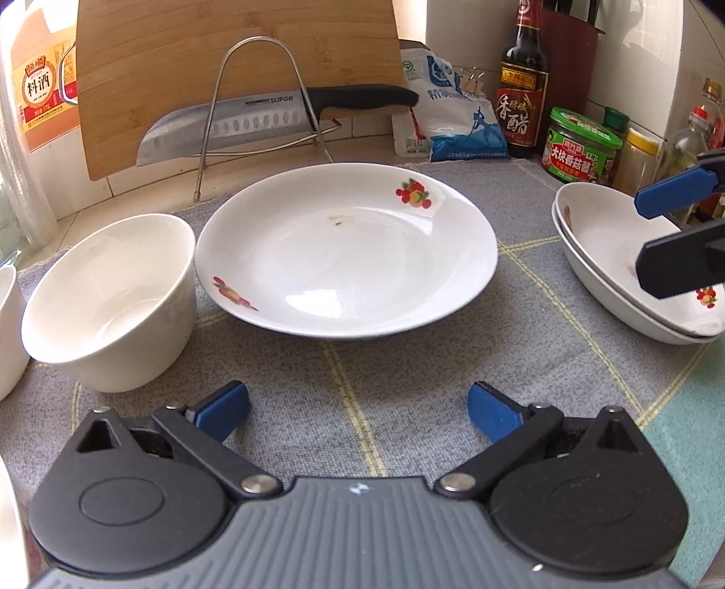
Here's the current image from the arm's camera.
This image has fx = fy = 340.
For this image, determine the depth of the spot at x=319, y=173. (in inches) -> 10.0 inches
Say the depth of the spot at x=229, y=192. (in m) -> 0.303 metres
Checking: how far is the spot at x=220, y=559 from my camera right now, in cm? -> 3.6 centimetres
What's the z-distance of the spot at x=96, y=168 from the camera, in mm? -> 235 millimetres
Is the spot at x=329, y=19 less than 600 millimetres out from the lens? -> yes
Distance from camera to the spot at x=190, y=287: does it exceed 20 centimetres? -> no
